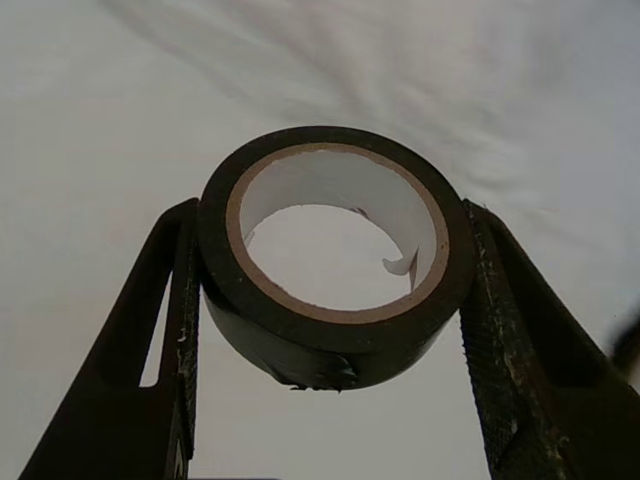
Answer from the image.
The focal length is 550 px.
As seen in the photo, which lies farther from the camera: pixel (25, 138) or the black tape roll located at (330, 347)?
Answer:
pixel (25, 138)
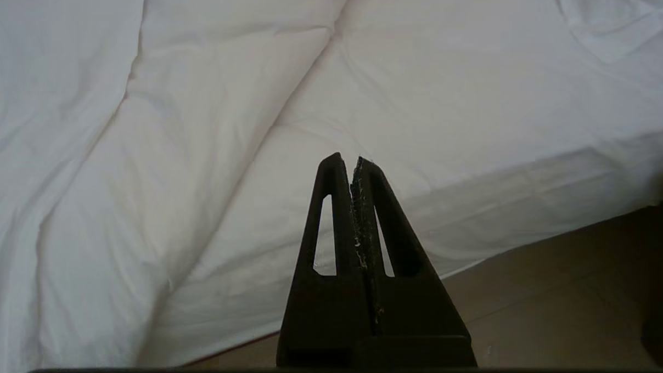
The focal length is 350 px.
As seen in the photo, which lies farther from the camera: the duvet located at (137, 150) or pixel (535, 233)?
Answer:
pixel (535, 233)
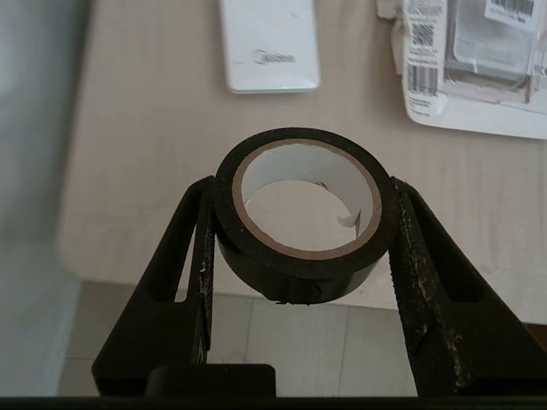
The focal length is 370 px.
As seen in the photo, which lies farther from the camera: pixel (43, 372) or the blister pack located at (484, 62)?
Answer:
pixel (43, 372)
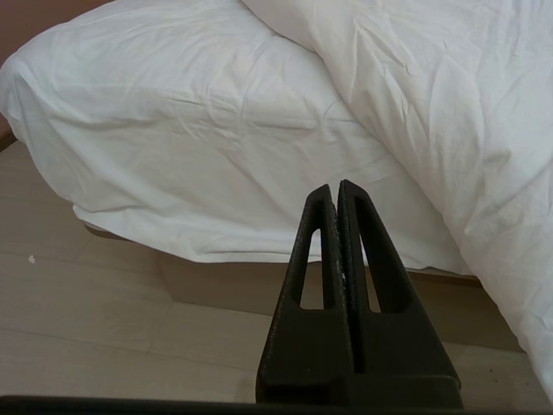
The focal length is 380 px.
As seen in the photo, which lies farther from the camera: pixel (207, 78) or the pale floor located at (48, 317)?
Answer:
pale floor located at (48, 317)
